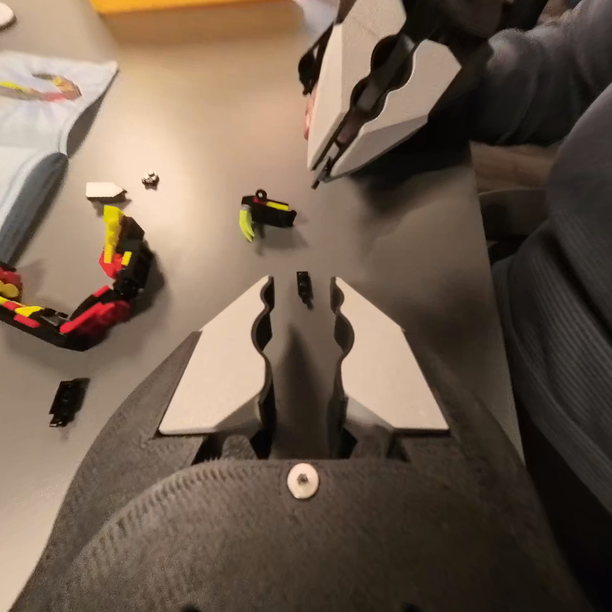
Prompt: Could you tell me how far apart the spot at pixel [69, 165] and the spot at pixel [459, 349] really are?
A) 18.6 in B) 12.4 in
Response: B)

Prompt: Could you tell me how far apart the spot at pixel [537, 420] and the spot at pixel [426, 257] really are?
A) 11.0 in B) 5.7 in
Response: B)

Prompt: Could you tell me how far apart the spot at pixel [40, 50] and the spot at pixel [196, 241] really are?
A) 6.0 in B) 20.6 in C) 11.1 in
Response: C)

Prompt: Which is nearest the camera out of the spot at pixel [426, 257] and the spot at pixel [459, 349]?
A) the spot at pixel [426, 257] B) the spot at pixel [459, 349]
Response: B)

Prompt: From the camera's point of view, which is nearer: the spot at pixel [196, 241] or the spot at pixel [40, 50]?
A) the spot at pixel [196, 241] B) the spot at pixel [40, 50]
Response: A)

